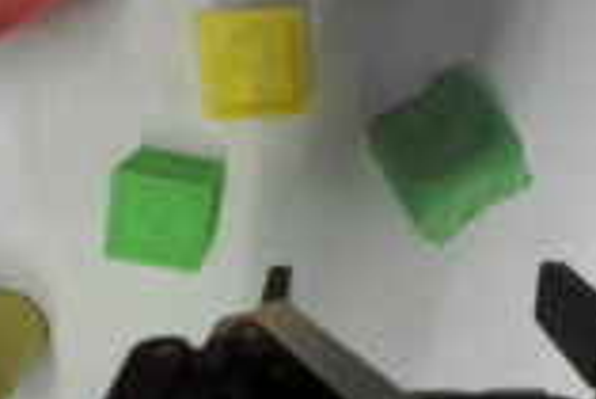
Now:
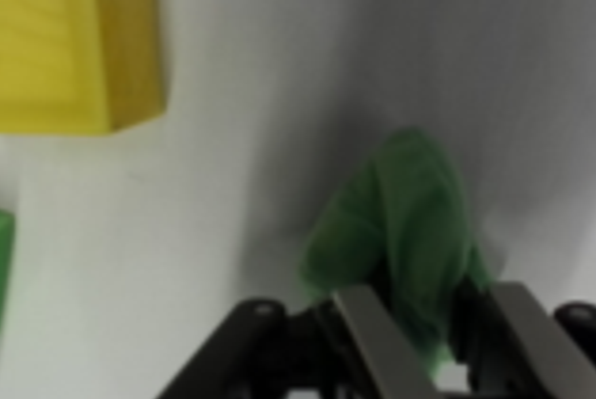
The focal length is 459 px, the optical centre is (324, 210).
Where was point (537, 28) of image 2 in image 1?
[516, 35]
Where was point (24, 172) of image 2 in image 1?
[232, 139]
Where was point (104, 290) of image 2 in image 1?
[274, 204]
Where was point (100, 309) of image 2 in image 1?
[272, 216]
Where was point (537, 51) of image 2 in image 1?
[516, 48]
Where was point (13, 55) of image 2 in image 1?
[265, 81]
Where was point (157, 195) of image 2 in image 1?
[304, 147]
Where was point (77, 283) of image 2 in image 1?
[260, 201]
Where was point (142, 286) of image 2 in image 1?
[295, 201]
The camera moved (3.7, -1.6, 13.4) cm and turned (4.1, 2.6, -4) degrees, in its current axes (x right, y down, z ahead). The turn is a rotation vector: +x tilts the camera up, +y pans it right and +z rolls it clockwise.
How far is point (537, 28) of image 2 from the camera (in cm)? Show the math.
Same point in image 1: (516, 35)
Lens distortion: small
With the camera's turn undone = (516, 35) rotated by (-4.1, -2.6, 4) degrees = (498, 87)
Shift in y = 87 - 28 = 59 px
Pixels from centre = 87 - 210 = -123 px
Depth = (focal length * move down - pixels from centre * move ahead) / shift = (459 * (-1.6) - (-123) * 13.4) / 59 = (-734.4 - (-1648.2)) / 59 = 913.8 / 59 = 15.5 cm
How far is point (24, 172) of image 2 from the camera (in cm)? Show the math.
Same point in image 1: (232, 139)
Lens distortion: small
With the camera's turn undone = (232, 139) rotated by (-4.1, -2.6, 4) degrees = (215, 165)
Shift in x = 215 - 24 = 191 px
Pixels from centre = 215 - 324 = -109 px
Depth = (focal length * move right - pixels from centre * move ahead) / shift = (459 * 3.7 - (-109) * 13.4) / 191 = (1698.3 - (-1460.6)) / 191 = 3158.9 / 191 = 16.5 cm
